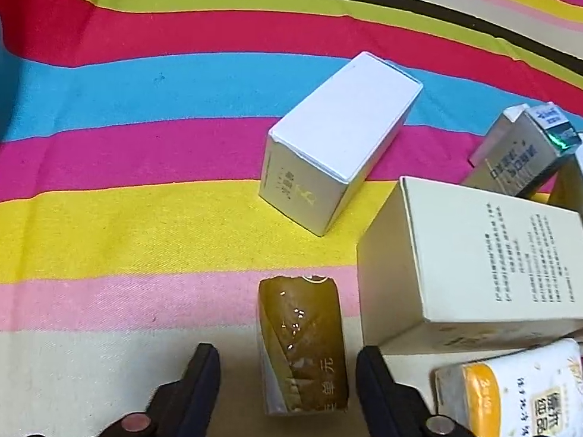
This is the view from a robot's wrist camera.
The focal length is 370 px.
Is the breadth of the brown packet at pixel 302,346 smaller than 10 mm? no
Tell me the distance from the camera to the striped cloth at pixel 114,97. 179 mm or so.
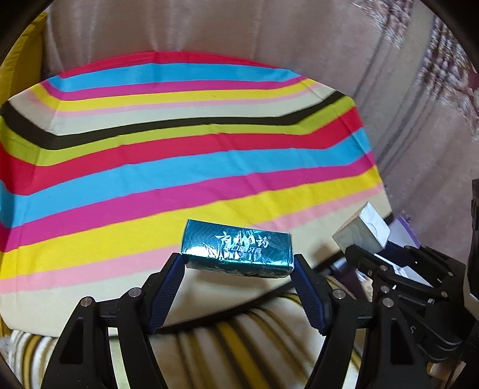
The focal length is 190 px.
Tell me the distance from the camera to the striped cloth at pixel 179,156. 286 mm or so.
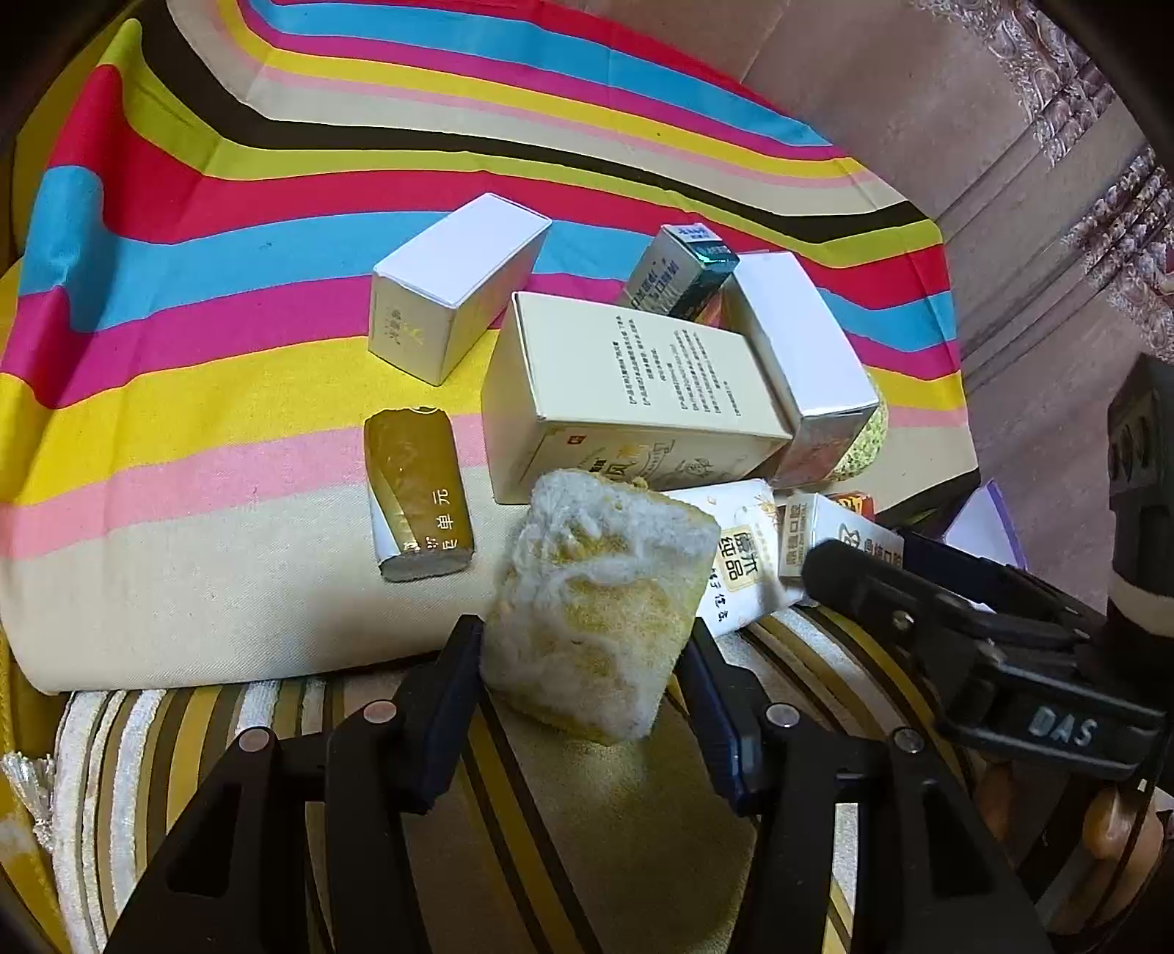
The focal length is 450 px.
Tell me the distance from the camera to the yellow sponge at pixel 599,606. 94 mm or so.
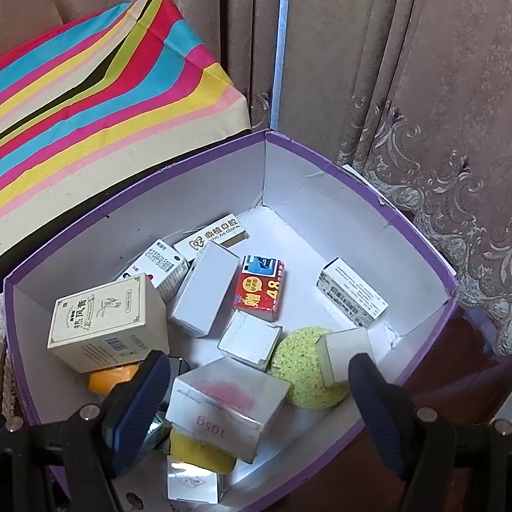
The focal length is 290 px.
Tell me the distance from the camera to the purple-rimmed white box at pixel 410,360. 171 mm or so.
